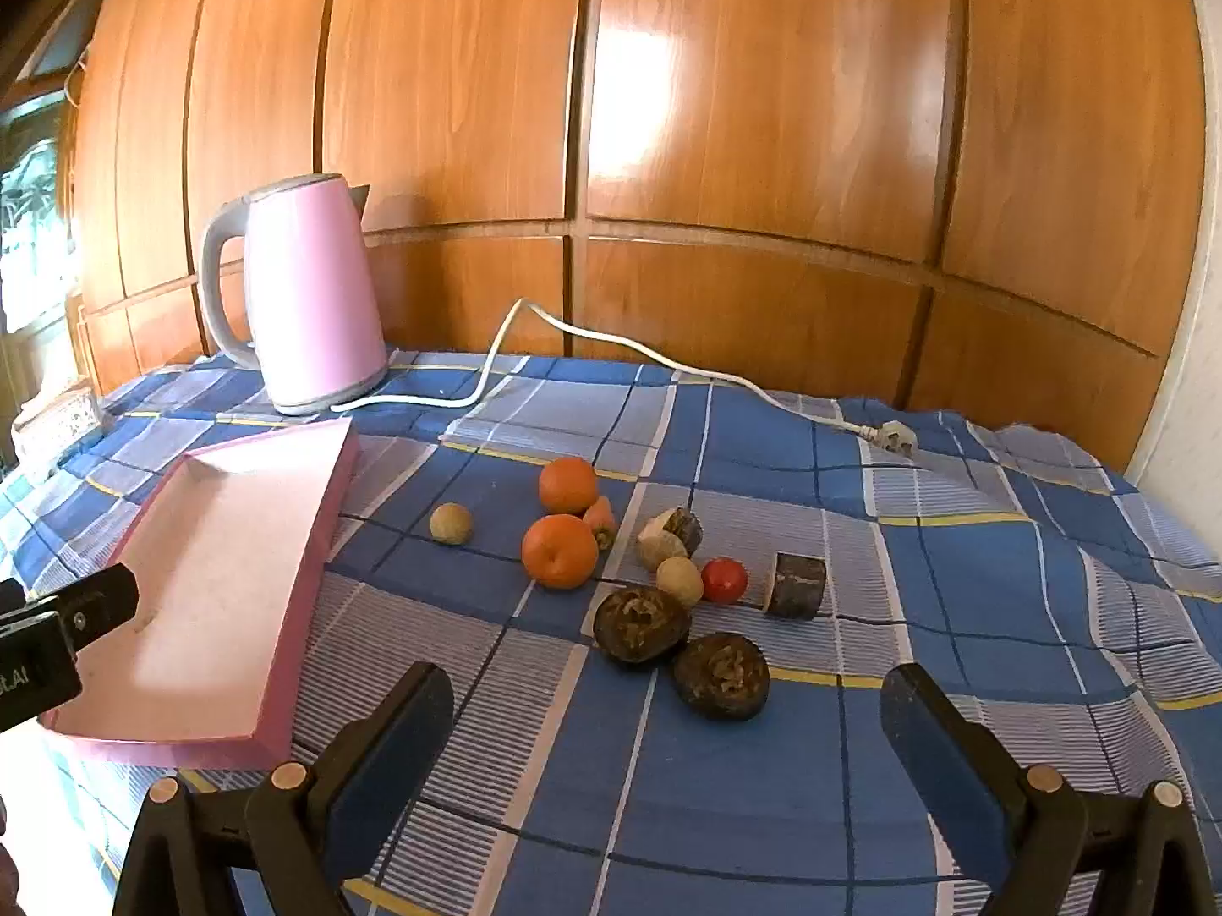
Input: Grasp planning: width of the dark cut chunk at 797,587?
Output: 0.028 m
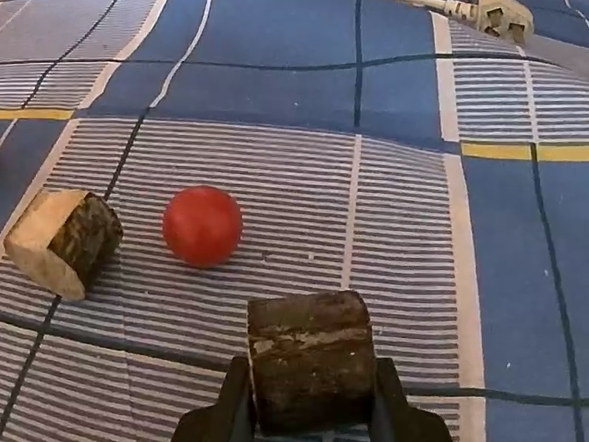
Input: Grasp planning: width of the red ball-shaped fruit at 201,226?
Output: 0.025 m
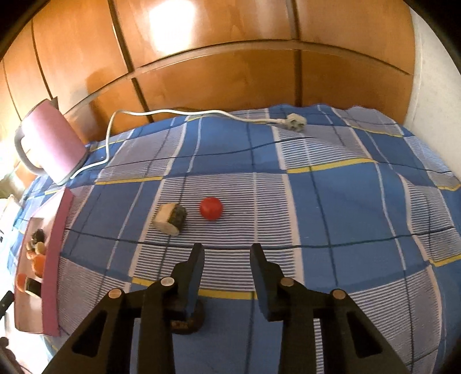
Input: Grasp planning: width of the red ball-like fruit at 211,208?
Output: 0.025 m
